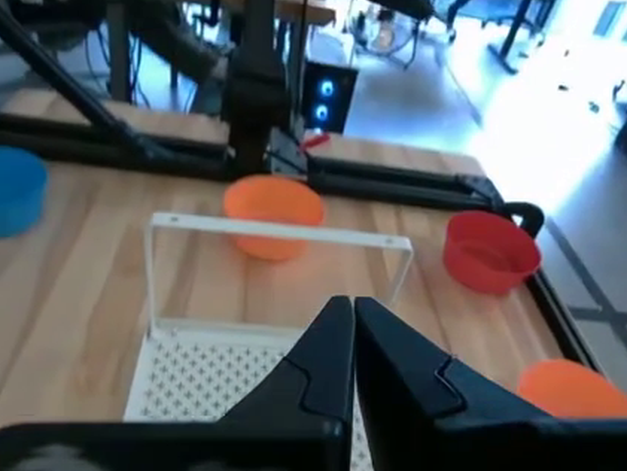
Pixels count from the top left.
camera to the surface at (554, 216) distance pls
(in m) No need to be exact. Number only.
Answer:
2.5
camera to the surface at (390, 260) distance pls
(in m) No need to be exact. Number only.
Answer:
0.6
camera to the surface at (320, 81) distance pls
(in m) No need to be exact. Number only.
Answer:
2.0
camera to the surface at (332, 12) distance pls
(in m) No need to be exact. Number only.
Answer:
1.5
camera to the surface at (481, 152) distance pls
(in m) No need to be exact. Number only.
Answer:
3.0
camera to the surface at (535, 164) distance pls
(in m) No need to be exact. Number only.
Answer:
3.0
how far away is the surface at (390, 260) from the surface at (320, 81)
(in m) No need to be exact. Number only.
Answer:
1.6
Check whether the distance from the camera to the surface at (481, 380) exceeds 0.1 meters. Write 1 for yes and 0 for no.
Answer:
0
